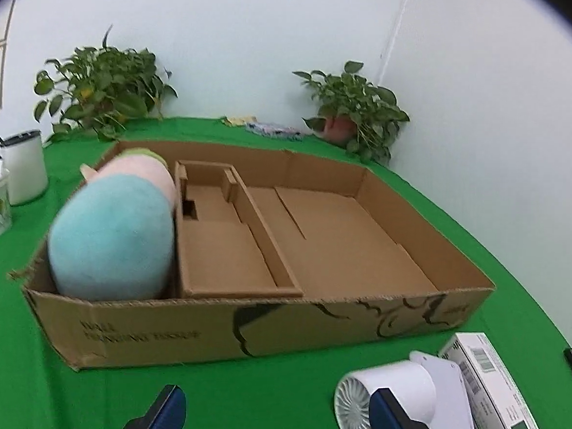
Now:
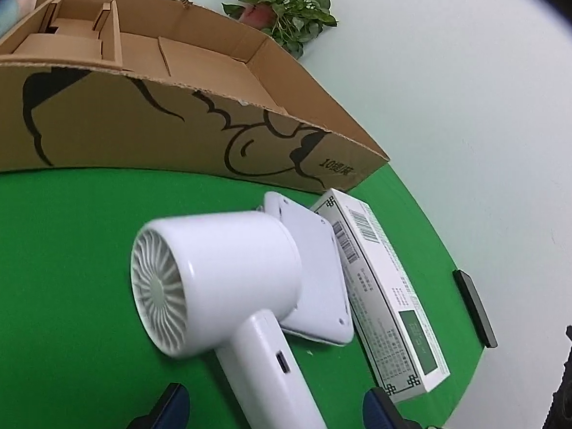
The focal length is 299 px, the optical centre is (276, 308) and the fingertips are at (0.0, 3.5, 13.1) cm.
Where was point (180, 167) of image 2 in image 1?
[345, 342]
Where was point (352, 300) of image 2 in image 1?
[477, 422]
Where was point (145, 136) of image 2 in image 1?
[322, 331]
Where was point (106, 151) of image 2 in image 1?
[294, 343]
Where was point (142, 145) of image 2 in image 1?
[320, 336]
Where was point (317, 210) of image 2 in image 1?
[446, 354]
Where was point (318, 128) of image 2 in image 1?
[441, 294]
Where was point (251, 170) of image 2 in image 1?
[395, 332]
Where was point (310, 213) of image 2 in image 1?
[443, 361]
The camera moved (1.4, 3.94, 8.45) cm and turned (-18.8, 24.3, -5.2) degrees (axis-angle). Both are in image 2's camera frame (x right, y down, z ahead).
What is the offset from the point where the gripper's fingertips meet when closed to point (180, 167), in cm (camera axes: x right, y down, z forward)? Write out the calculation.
In image 1: (345, 342)
Lens distortion: too large to triangulate
Estimated depth ≈ 17.9 cm
Right of the camera ≈ -6.5 cm
Down from the camera ≈ -9.6 cm
Offset = (right, down, depth) - fingertips = (-6.5, -9.6, 17.9) - (0.0, 3.5, 13.1) = (-6.5, -13.1, 4.8) cm
Between the fingers? no
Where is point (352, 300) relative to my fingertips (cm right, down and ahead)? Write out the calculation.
In image 1: (477, 422)
Lens distortion: too large to triangulate
Estimated depth ≈ 22.3 cm
Right of the camera = (x - centre x) × depth / focal length = (352 - 276) × 22.3 / 299 = 5.7 cm
Down from the camera = (y - centre y) × depth / focal length = (300 - 308) × 22.3 / 299 = -0.6 cm
Offset = (right, down, depth) - fingertips = (5.7, -0.6, 22.3) - (0.0, 3.5, 13.1) = (5.7, -4.1, 9.2) cm
Between the fingers? no
